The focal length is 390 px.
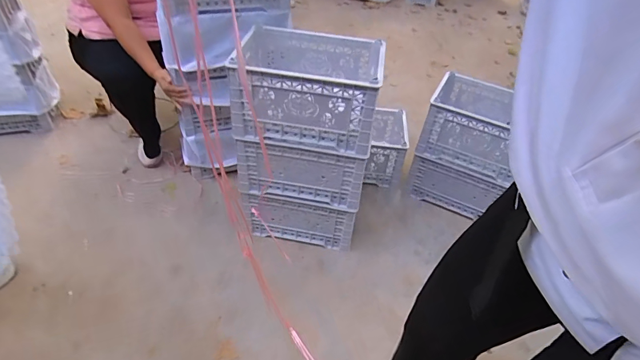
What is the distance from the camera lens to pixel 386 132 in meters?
1.742

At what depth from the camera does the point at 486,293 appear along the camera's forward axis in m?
0.504

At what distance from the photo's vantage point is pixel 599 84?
234 mm

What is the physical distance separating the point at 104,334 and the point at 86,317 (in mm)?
92

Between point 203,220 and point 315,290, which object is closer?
point 315,290

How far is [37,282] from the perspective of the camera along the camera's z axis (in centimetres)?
124.9

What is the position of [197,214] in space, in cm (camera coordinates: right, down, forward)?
(-49.4, 13.9, 155.5)

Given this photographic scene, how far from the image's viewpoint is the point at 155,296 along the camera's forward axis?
1.278m

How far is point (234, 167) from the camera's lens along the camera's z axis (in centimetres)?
165.1

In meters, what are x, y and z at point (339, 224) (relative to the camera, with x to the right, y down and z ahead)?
(0.068, 0.154, 1.338)

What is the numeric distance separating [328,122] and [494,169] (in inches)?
27.89

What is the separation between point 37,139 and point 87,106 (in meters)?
0.309

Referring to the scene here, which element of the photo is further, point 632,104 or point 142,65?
point 142,65

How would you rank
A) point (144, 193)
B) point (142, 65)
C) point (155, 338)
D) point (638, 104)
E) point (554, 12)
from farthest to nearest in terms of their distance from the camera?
point (144, 193)
point (142, 65)
point (155, 338)
point (554, 12)
point (638, 104)

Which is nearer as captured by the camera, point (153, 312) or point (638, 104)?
point (638, 104)

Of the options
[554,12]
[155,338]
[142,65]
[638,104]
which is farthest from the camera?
[142,65]

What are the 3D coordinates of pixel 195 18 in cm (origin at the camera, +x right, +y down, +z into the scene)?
(-39.3, -51.0, 121.4)

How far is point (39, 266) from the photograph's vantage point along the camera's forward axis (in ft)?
4.191

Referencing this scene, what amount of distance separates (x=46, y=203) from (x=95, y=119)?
2.236 ft

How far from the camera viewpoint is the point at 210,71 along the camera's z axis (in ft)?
4.375

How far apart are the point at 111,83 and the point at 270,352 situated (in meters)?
1.103

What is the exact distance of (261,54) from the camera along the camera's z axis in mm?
1230

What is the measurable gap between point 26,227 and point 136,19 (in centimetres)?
83.2
